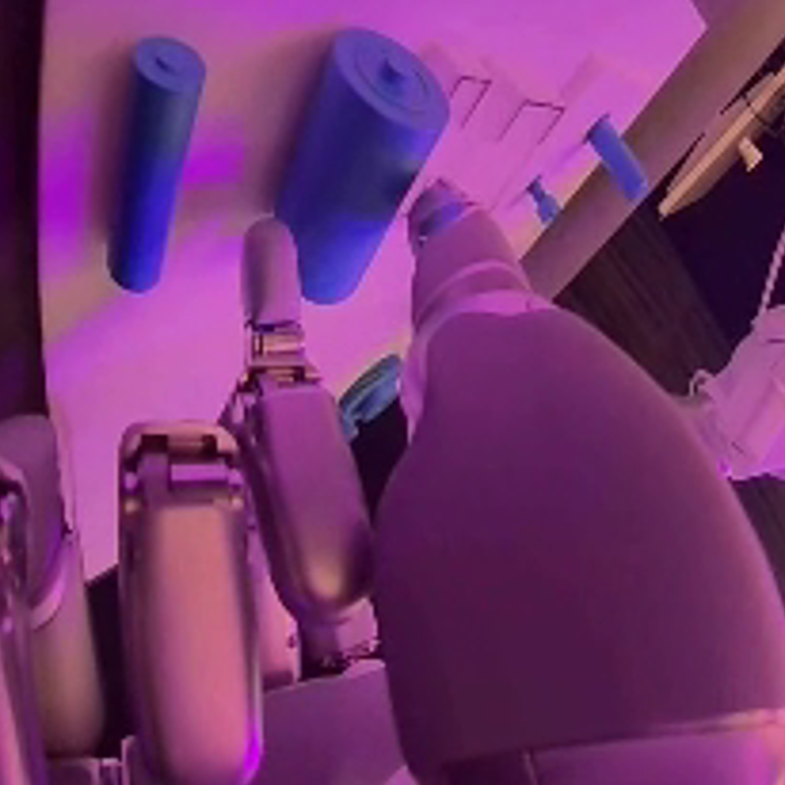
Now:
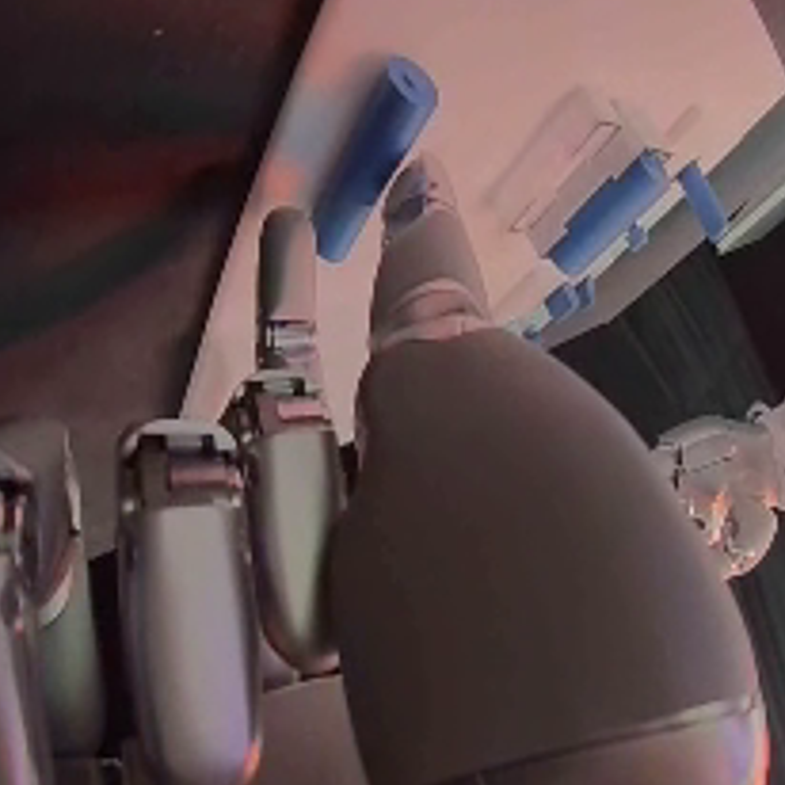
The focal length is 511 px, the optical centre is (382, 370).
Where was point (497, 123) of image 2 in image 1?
hidden
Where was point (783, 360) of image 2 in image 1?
[731, 317]
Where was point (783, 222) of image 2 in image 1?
[722, 178]
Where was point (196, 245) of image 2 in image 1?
[5, 296]
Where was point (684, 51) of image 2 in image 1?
out of view
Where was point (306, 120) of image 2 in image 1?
[79, 136]
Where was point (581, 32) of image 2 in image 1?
out of view
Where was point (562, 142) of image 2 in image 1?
hidden
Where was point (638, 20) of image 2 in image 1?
out of view
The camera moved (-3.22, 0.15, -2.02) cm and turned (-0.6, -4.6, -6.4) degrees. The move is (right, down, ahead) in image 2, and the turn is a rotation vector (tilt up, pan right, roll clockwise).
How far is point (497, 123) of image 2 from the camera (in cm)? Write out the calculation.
Same point in image 1: hidden, so can't triangulate
Depth by eye ≈ 15.8 cm
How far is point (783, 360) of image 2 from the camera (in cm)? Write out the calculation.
Same point in image 1: (731, 317)
Lens distortion: too large to triangulate
Depth by eye ≈ 210.7 cm
